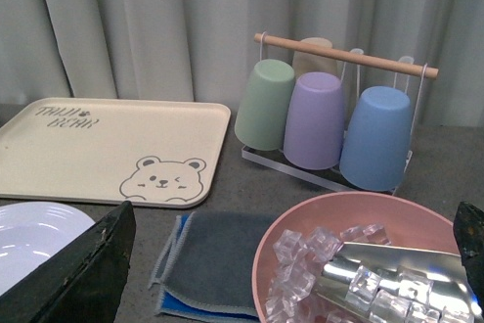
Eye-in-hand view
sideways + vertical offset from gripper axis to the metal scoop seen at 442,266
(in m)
Right: 0.140 m / down: 0.180 m.

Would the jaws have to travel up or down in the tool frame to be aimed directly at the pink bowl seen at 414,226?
Down.

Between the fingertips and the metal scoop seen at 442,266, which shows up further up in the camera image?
The fingertips.

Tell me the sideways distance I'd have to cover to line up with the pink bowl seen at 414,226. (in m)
Right: 0.145 m.

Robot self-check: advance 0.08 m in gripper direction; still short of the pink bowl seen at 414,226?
Yes.

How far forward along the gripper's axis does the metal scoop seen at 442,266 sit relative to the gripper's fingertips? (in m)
0.133 m.

